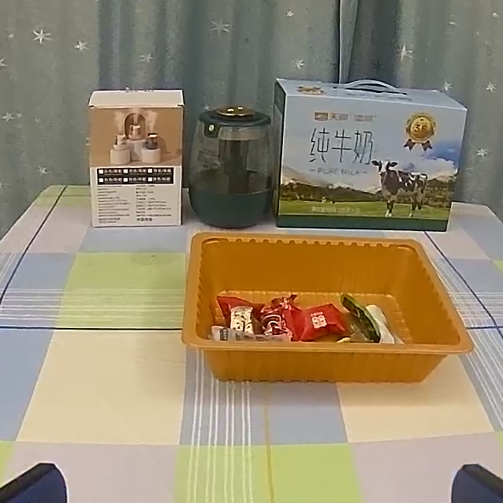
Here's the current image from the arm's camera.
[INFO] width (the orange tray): 27.5 cm
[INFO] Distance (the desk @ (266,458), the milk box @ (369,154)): 51.4 cm
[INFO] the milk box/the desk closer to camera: The desk
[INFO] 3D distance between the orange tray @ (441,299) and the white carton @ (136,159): 46.2 cm
